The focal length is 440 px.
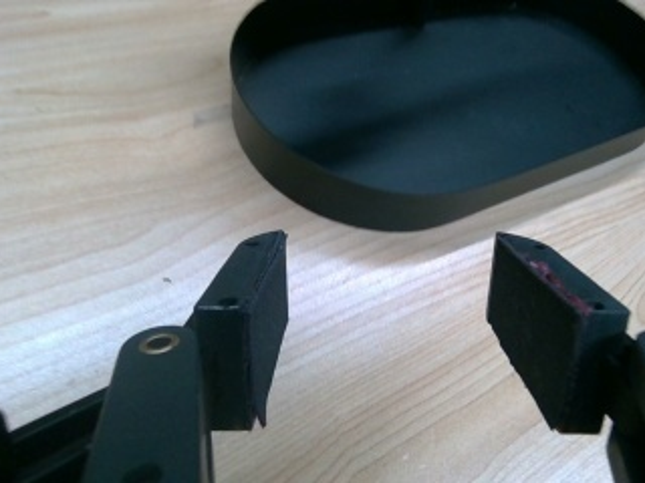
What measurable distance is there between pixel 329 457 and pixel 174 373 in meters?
0.106

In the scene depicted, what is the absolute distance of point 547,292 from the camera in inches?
3.01

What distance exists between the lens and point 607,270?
20.9cm

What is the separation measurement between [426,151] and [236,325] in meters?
0.182

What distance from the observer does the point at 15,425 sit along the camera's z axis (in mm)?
141

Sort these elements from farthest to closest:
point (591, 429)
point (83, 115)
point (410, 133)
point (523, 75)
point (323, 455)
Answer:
point (523, 75)
point (410, 133)
point (83, 115)
point (323, 455)
point (591, 429)

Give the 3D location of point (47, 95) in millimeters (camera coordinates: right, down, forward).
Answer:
(-129, -69, 212)

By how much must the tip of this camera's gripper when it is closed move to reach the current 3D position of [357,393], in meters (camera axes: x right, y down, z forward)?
(-0.003, 0.049, 0.049)

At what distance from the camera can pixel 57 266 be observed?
0.557 feet

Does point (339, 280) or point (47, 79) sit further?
point (47, 79)

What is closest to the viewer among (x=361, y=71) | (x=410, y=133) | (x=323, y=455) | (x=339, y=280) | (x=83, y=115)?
(x=323, y=455)

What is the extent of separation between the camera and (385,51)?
0.269 m

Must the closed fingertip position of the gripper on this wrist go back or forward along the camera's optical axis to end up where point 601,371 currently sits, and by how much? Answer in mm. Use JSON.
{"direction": "back", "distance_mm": 43}

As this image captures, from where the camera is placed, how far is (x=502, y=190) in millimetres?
203

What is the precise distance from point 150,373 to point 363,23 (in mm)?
268

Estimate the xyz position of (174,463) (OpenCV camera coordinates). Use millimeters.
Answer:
(-16, 24, 48)

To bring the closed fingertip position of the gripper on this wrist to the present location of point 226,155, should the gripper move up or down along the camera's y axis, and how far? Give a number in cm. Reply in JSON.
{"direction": "up", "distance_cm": 4.8}

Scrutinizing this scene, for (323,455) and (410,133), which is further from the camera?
(410,133)

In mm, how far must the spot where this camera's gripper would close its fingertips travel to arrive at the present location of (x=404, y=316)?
74

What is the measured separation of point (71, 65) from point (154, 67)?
0.039 m

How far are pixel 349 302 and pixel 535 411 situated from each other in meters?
0.085

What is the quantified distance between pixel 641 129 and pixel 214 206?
23.0 cm

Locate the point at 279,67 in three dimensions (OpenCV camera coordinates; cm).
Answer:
(-2.4, -9.7, 24.6)

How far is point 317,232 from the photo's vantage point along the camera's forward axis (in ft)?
0.642

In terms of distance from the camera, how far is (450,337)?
0.178 metres

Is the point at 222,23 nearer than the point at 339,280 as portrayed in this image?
No

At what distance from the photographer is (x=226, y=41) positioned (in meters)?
0.254
